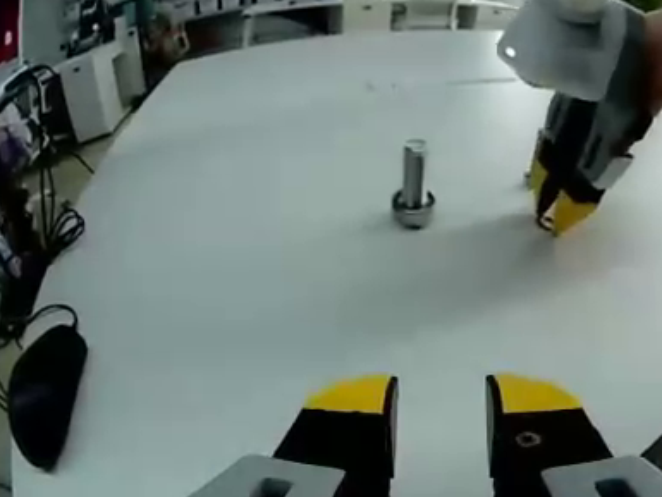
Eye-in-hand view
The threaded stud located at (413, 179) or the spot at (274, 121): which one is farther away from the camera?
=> spot at (274, 121)
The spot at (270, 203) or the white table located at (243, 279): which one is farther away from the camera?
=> spot at (270, 203)
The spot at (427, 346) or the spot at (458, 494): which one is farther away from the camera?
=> spot at (427, 346)
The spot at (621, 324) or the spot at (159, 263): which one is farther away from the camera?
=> spot at (159, 263)
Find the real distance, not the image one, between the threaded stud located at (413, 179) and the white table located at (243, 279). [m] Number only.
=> 0.148
